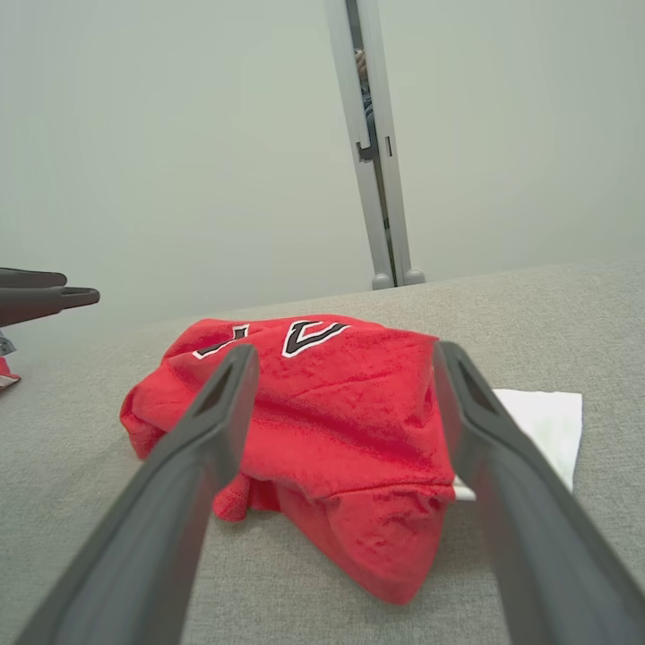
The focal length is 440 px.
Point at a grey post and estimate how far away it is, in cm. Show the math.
Location: (374, 179)
Edges: (350, 145), (395, 137)
Apparent size = √((395 − 350)² + (145 − 137)²) = 46 px
True size ≈ 8.4 cm
Distance from the camera = focal length × true size / apparent size = 440 × 8.4 / 46 = 80.3 cm
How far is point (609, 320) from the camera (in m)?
0.389
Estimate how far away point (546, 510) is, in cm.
6.7
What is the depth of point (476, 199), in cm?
83.8
